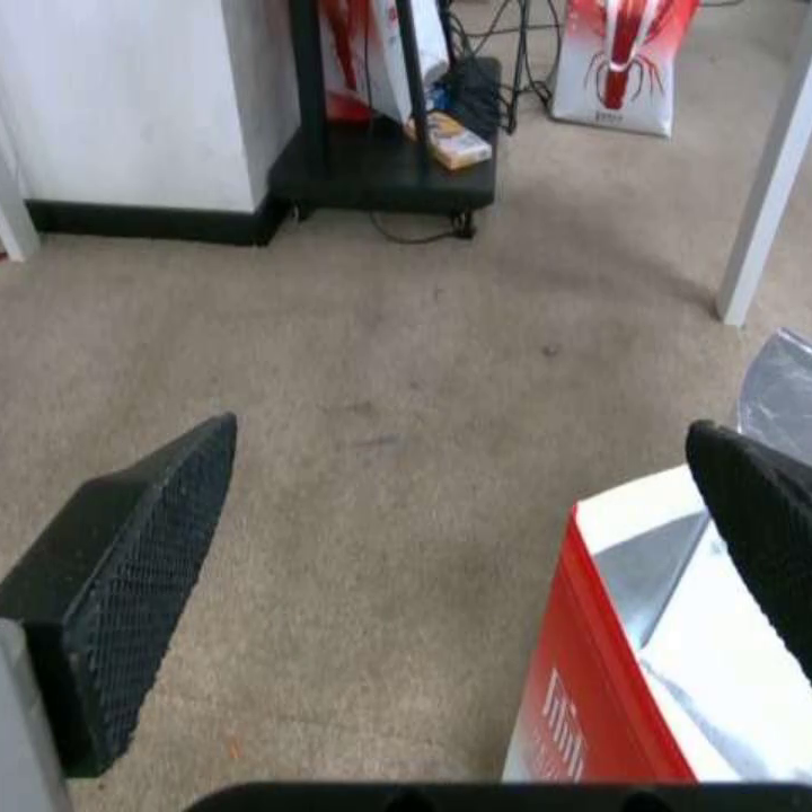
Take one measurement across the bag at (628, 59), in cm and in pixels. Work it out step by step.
Actual size ~ 25.2 cm
Endpoints: (562, 48), (672, 67)
Size in pixels = sqrt((672 - 562)**2 + (67 - 48)**2) = 112 px
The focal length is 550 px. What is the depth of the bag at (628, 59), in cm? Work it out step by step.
Depth = focal length * actual size / size in pixels = 550 * 25.2 / 112 = 123.8 cm
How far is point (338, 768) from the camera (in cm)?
44.5
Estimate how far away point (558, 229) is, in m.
1.04
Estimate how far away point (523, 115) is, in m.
1.41
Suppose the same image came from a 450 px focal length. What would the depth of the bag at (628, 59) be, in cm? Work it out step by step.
Depth = focal length * actual size / size in pixels = 450 * 25.2 / 112 = 101.2 cm
